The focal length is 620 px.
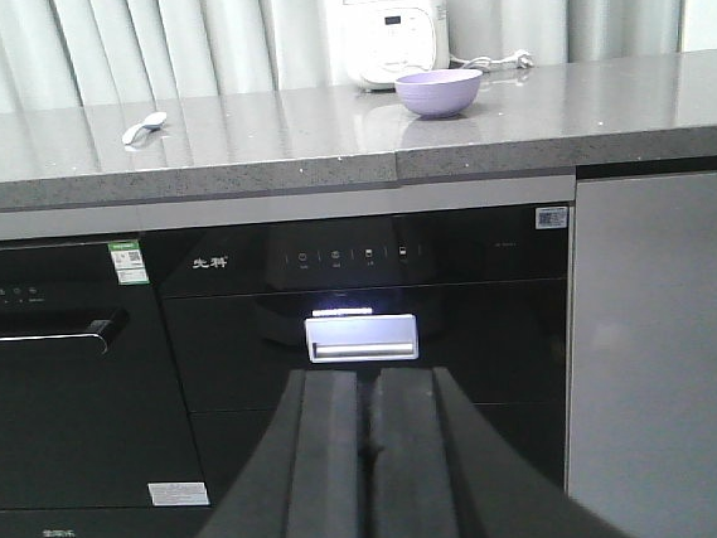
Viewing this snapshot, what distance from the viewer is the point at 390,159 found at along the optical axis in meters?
0.80

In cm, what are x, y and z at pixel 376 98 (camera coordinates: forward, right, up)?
(117.5, 3.4, 32.3)

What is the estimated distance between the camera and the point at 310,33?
4.512 ft

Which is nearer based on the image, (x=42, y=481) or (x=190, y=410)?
(x=190, y=410)

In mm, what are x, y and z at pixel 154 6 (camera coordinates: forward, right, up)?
(1380, -449, 579)

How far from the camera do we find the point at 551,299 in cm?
87.3

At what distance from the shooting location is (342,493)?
8.0cm

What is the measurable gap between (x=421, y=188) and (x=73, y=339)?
1.807ft

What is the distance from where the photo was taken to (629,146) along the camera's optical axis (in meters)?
0.77

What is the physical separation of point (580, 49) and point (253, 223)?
0.88 metres

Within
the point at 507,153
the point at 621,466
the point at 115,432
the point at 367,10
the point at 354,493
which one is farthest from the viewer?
the point at 367,10

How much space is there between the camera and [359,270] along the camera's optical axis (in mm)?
889

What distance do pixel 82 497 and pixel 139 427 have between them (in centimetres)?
19.3

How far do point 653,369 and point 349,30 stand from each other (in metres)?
0.80

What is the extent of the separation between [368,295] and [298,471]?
82.1cm

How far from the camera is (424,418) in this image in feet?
0.31

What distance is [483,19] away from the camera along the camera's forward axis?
131.8 cm

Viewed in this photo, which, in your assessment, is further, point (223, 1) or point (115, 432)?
point (223, 1)

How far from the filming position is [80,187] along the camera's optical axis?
863 millimetres

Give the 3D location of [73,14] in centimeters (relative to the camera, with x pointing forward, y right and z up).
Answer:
(140.7, -63.7, 57.1)

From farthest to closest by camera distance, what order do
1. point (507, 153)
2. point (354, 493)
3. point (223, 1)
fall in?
1. point (223, 1)
2. point (507, 153)
3. point (354, 493)

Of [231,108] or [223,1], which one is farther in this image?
[223,1]

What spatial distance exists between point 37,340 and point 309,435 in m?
0.97
